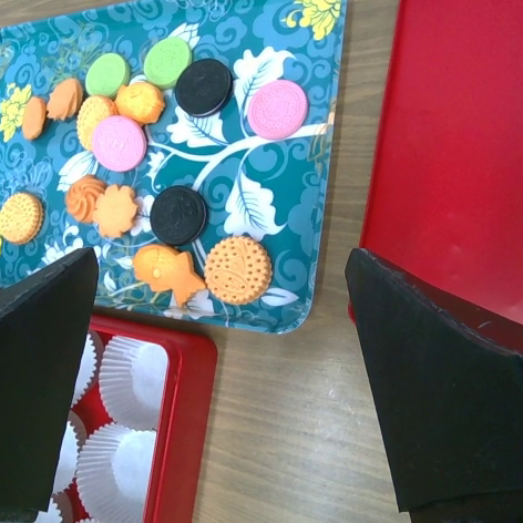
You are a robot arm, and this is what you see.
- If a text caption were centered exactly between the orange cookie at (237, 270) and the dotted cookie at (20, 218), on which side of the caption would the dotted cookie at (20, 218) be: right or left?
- left
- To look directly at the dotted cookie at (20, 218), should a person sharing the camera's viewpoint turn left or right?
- left
